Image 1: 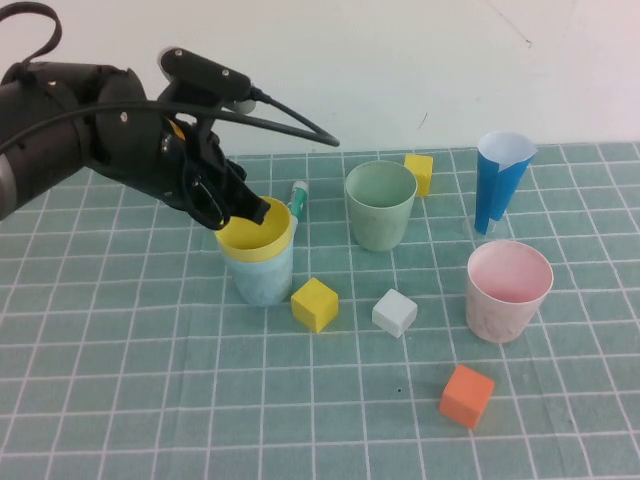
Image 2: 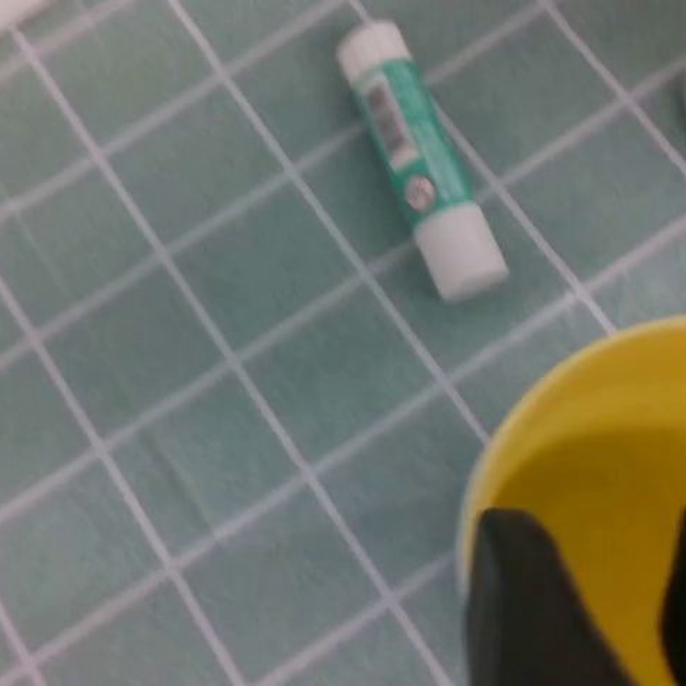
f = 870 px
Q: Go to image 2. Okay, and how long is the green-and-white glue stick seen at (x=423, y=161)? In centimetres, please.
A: ~9 centimeters.
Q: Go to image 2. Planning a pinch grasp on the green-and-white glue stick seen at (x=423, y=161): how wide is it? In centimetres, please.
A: ~2 centimeters.
